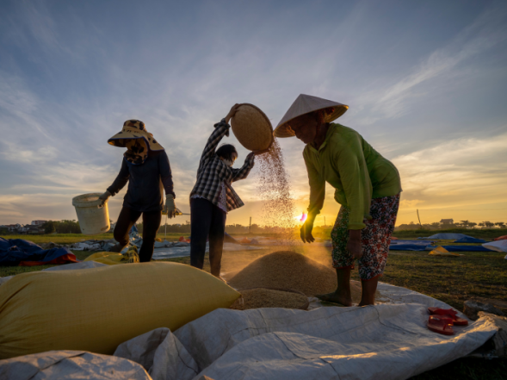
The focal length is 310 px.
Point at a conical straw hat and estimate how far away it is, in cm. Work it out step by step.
Pixel: (306, 109)
Opposite edges: (275, 128), (346, 104)
Span in the image = √((346 - 275)² + (128 - 104)²) = 75 px
Real span ≈ 44.9 cm
Distance from the camera = focal length · real span / span in the image = 310 · 44.9 / 75 = 185.6 cm
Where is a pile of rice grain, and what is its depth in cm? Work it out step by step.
Pixel: (290, 275)
Opposite edges: (228, 278), (359, 285)
Span in the image = √((359 - 228)² + (285 - 278)²) = 131 px
Real span ≈ 119.4 cm
Distance from the camera = focal length · real span / span in the image = 310 · 119.4 / 131 = 282.5 cm
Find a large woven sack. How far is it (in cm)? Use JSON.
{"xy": [97, 307], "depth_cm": 116.8}
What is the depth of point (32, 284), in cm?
113.6
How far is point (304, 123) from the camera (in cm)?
184.4
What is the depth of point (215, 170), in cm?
246.3
